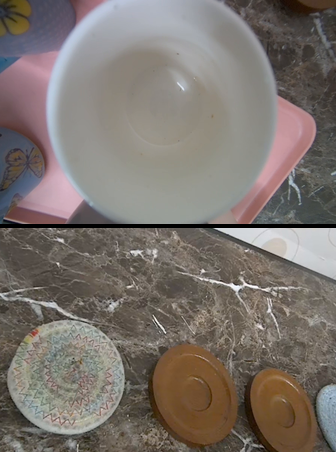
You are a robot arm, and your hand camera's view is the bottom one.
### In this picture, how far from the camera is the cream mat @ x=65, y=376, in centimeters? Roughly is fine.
30 centimeters.

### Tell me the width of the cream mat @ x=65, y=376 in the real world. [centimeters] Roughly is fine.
10 centimeters.

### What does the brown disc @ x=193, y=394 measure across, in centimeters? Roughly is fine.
11 centimeters.

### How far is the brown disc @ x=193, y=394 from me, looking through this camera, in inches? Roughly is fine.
14 inches.

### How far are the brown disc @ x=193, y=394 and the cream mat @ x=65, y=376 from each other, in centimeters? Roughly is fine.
14 centimeters.

